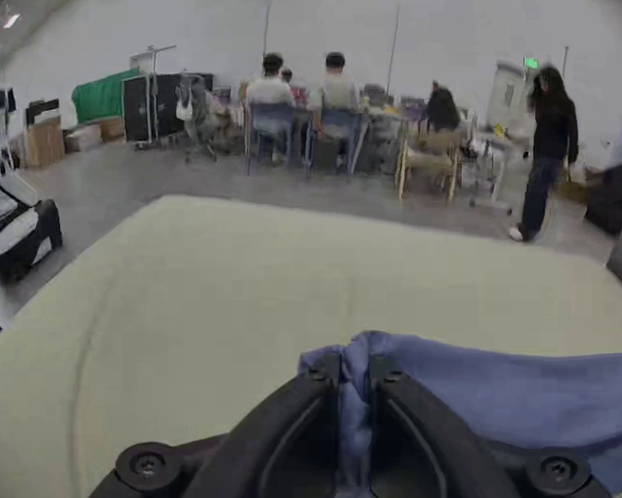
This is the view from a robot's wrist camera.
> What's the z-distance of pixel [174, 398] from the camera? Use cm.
About 39.8 centimetres.
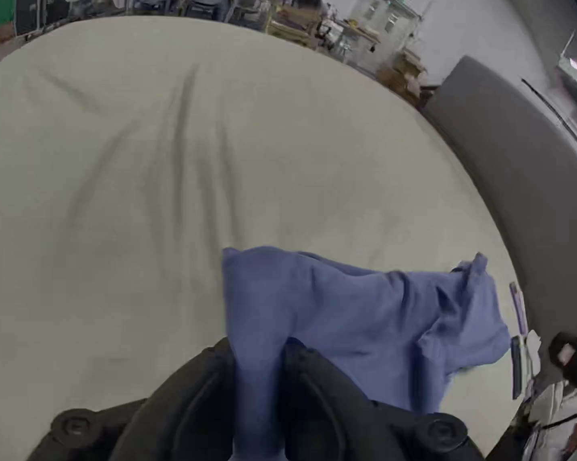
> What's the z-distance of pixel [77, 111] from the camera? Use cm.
About 18.5 centimetres.
